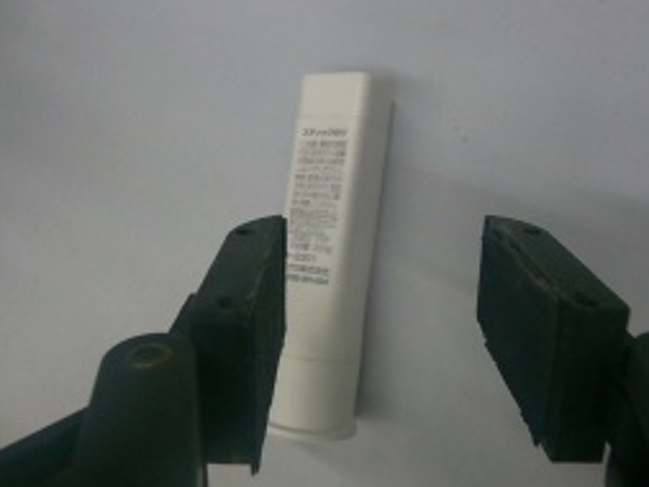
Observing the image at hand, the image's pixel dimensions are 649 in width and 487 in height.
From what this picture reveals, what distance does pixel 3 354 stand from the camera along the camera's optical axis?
219 mm

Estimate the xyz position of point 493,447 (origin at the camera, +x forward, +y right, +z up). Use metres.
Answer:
(0.135, 0.041, -0.049)

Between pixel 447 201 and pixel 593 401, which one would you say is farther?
pixel 447 201

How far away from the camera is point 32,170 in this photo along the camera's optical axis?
0.713 ft

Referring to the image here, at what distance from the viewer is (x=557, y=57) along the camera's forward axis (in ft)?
0.43

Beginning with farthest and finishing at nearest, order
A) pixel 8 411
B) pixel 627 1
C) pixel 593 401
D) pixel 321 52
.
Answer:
pixel 8 411 → pixel 321 52 → pixel 627 1 → pixel 593 401

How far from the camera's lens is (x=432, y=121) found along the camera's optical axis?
0.14m

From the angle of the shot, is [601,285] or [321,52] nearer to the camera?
[601,285]

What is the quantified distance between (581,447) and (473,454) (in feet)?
0.22

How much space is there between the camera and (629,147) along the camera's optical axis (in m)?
0.12

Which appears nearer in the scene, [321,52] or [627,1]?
[627,1]

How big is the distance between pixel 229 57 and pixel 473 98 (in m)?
0.08

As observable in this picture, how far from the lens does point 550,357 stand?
7.4 cm

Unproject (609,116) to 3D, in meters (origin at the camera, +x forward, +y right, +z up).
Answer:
(0.126, 0.066, 0.029)

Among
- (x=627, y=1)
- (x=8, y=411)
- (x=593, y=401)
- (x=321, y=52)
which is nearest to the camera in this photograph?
(x=593, y=401)

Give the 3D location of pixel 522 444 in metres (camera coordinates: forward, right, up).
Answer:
(0.132, 0.047, -0.047)

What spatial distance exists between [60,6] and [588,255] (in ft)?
0.69

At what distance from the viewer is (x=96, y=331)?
0.20m

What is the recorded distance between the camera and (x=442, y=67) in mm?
144

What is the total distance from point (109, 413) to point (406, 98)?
116 millimetres

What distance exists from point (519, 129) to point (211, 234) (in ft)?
0.32

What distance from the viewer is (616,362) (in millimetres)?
71

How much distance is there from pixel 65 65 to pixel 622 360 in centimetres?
21.4
